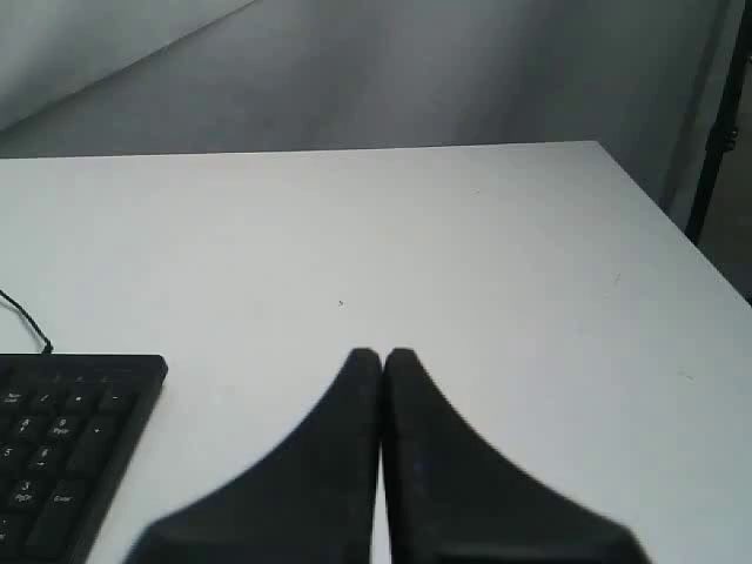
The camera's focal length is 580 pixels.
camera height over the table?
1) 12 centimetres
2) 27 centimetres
2)
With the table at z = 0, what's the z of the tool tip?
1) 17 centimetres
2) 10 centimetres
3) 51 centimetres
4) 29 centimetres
1)
